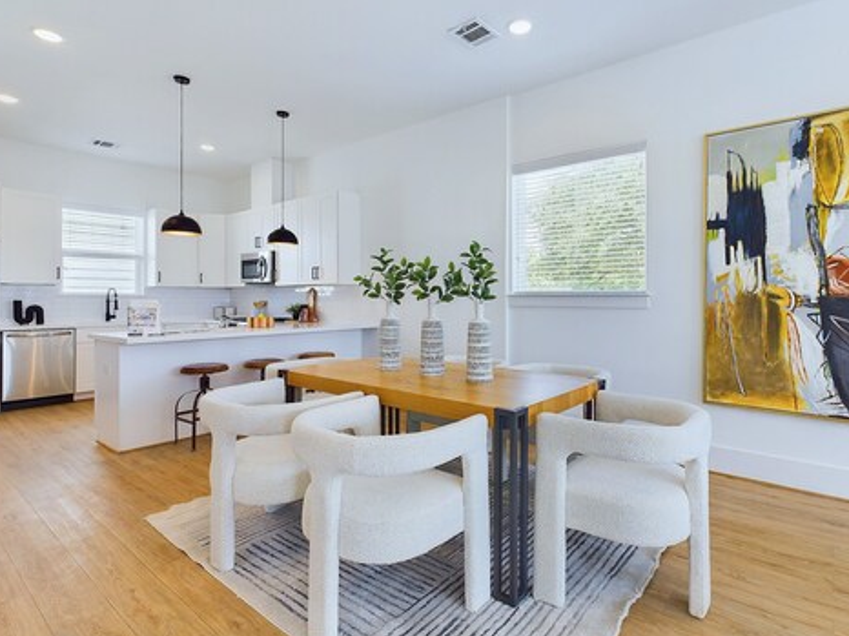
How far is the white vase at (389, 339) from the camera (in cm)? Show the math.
Edge pixels: (389, 303), (389, 369)
Actual span ≈ 38.1 cm
Span in the image = 369 - 303 = 66 px
Focal length ≈ 500 px
Distance from the camera = focal length × actual span / span in the image = 500 × 38.1 / 66 = 288.6 cm
